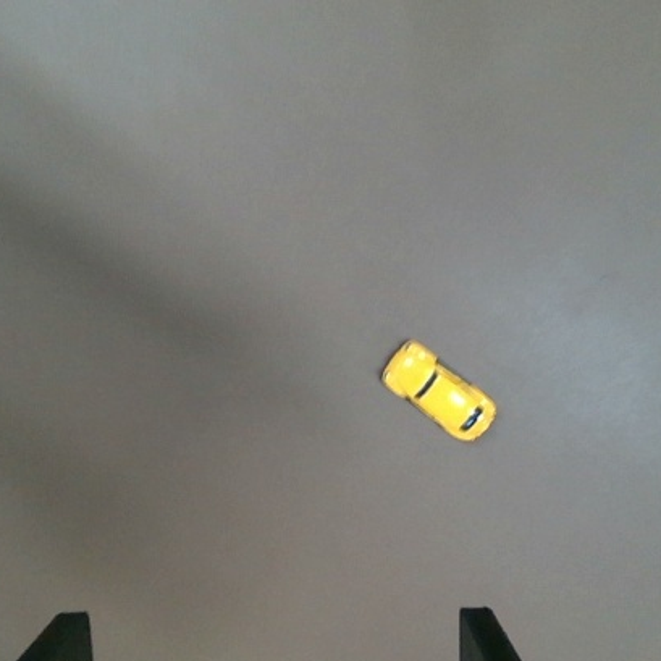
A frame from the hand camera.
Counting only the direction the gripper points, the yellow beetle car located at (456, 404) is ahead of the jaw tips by thirty-eight centimetres.
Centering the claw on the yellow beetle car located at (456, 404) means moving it thirteen centimetres right and zero centimetres up.
